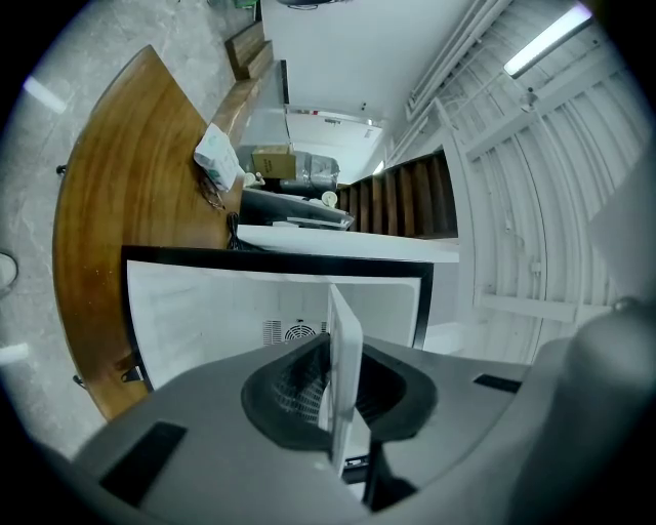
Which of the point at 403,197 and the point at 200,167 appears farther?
the point at 403,197

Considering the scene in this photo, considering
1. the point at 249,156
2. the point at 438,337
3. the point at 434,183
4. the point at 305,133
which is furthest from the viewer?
the point at 305,133

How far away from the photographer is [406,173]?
2.183m

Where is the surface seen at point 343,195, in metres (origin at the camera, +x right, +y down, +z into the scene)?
(0.302, -1.429, 3.232)

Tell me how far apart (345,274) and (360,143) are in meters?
4.249

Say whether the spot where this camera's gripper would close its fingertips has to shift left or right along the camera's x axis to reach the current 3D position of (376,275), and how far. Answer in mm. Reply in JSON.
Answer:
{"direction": "right", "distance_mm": 47}

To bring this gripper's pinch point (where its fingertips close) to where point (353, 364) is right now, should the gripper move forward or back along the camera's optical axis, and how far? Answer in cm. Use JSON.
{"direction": "back", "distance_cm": 3.0}

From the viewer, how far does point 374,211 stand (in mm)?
2604

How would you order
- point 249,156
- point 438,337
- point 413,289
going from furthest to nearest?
1. point 249,156
2. point 438,337
3. point 413,289

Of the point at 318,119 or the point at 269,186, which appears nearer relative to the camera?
the point at 269,186

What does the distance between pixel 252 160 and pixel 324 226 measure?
4.060 ft

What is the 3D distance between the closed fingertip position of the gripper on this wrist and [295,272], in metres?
0.084

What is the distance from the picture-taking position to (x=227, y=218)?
53.1 centimetres

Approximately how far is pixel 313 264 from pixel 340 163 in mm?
4884

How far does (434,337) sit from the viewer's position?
3.770 feet

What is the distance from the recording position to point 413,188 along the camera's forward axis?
2155 mm

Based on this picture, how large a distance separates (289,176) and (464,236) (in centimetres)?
218.3

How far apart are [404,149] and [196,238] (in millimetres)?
3443

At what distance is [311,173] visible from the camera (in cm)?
208.8

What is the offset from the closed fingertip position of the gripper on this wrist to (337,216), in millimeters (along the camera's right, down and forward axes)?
(54, -407, 1114)

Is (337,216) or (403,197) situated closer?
(337,216)

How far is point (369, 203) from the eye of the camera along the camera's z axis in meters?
2.800

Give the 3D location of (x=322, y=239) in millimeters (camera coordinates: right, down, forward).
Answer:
(-67, -184, 1335)

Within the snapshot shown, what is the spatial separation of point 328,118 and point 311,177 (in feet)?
5.701

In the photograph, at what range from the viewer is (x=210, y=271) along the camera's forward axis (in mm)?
158

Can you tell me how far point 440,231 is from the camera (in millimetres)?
1815

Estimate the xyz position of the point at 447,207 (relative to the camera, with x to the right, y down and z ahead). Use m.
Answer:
(1.544, -0.698, 1.700)
